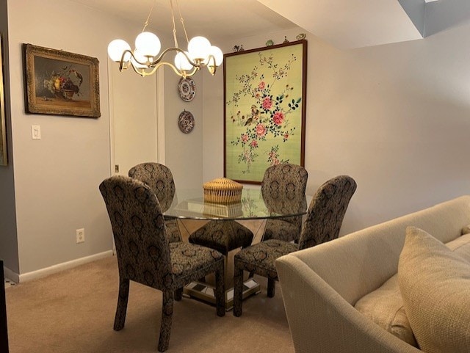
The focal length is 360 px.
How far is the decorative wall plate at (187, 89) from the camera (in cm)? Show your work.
Edge pixels: (187, 77), (187, 102)
Physical size ≈ 28.6 cm
Size in pixels = 102 − 77 = 25 px
Distance = focal length × physical size ÷ size in pixels = 360 × 28.6 ÷ 25 = 411.8 cm
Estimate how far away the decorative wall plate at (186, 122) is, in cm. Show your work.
Edge pixels: (186, 110), (186, 134)
Physical size ≈ 28.3 cm
Size in pixels = 134 − 110 = 24 px
Distance = focal length × physical size ÷ size in pixels = 360 × 28.3 ÷ 24 = 424.5 cm
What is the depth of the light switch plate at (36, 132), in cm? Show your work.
Edge pixels: (36, 124), (36, 139)
Physical size ≈ 11.7 cm
Size in pixels = 139 − 124 = 15 px
Distance = focal length × physical size ÷ size in pixels = 360 × 11.7 ÷ 15 = 280.8 cm
